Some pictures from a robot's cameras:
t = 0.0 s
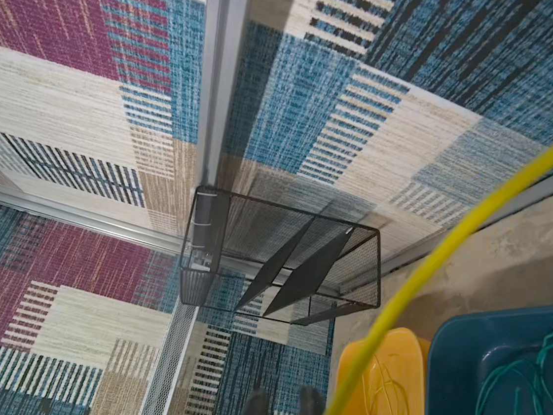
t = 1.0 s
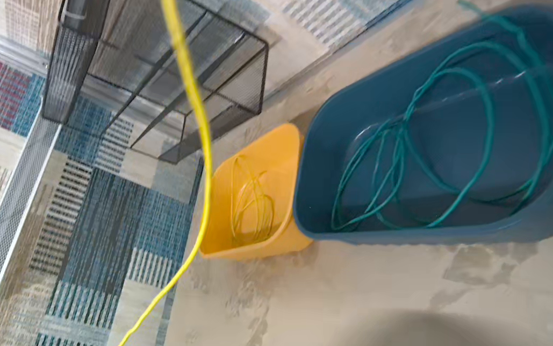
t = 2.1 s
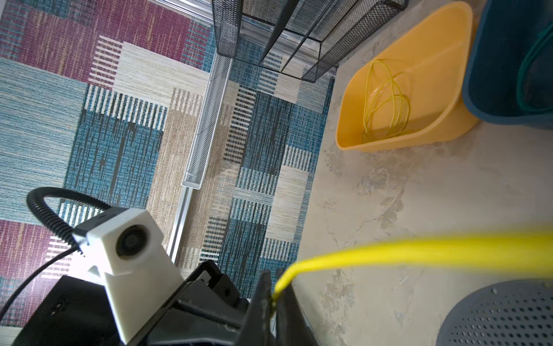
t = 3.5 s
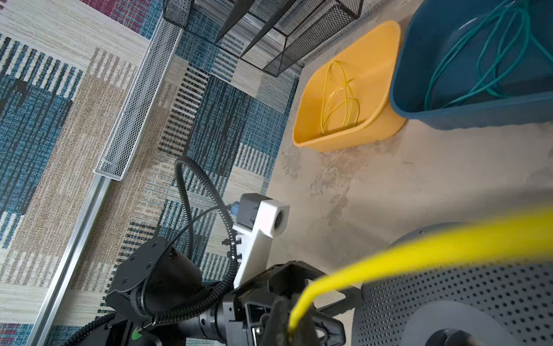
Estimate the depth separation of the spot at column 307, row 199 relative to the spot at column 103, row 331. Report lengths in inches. 9.8 in
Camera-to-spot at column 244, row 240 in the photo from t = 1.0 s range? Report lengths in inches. 24.0 in
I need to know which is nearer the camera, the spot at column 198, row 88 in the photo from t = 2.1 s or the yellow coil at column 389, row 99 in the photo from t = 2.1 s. the yellow coil at column 389, row 99 in the photo from t = 2.1 s
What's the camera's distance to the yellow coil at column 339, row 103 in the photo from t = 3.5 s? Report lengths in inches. 19.7 in
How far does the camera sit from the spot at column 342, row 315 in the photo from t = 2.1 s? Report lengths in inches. 15.6 in
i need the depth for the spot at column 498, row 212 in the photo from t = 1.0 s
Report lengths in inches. 13.1 in
